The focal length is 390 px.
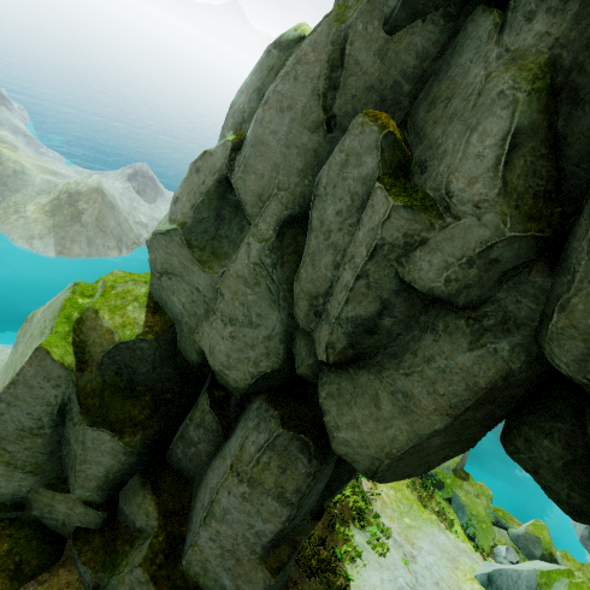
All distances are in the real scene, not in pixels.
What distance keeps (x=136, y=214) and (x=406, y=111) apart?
148 ft

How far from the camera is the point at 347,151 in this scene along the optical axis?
17.2ft

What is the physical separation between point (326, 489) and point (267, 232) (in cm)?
642

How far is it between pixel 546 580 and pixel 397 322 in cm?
1717

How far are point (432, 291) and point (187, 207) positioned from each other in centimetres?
511

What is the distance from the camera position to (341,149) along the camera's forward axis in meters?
5.32

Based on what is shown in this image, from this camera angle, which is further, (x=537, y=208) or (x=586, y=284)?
(x=537, y=208)

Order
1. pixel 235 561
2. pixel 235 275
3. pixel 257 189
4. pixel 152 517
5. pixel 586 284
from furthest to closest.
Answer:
pixel 152 517 > pixel 235 561 > pixel 235 275 > pixel 257 189 > pixel 586 284

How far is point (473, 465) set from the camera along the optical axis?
133 ft

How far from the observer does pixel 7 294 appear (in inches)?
1325

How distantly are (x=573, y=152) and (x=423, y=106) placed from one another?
1970mm

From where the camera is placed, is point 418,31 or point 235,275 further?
point 235,275

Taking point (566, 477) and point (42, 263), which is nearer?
point (566, 477)

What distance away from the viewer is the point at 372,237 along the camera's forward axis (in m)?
4.72

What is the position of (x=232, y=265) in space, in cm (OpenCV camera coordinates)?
(-114, -53, 718)

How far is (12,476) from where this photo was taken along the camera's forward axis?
9.65 metres

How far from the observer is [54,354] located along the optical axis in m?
8.67

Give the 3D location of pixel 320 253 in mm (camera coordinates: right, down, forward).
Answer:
(401, -626, 5917)

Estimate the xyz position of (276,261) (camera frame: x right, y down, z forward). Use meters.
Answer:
(-0.32, -0.57, 6.77)

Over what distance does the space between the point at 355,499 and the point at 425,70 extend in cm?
1549

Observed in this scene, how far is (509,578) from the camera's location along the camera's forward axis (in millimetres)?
15676

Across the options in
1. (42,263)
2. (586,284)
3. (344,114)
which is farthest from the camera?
(42,263)

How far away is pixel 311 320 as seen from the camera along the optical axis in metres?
6.41
